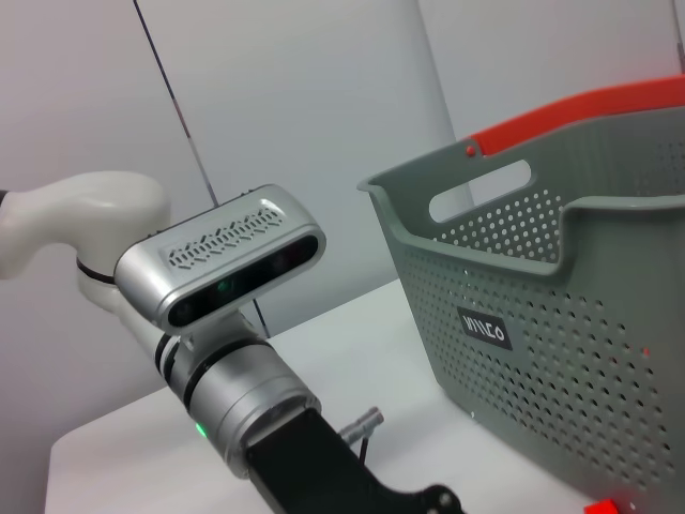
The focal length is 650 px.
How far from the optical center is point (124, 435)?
0.715m

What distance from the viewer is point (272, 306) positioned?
0.890m

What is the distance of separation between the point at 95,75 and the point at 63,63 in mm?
36

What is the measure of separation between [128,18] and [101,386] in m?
0.447

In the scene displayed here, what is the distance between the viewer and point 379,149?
896 millimetres

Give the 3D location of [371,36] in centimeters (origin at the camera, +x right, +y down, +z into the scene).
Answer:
(3.1, -29.3, 85.8)

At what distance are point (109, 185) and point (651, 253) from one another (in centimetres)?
38.7

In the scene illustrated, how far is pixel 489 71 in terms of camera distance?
773mm

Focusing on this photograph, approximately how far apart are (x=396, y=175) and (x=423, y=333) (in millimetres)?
136

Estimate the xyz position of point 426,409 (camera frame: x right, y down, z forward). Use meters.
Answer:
(0.066, 0.128, 0.551)

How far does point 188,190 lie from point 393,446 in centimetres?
45.9

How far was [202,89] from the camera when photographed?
81.1cm

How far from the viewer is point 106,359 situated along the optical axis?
813 mm

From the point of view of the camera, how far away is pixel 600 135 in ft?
1.939

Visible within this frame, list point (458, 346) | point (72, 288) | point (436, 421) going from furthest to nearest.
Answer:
point (72, 288) > point (436, 421) > point (458, 346)

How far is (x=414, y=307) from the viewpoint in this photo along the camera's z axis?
52.2 centimetres

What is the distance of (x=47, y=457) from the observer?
799 millimetres

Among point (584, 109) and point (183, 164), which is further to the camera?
point (183, 164)

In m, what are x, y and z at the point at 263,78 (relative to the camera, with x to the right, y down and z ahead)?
(-0.108, -0.230, 0.830)

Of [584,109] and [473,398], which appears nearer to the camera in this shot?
[473,398]

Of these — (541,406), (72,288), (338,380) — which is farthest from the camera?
(72,288)

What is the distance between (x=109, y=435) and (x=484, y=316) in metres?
0.505

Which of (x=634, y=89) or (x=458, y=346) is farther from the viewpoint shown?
(x=634, y=89)
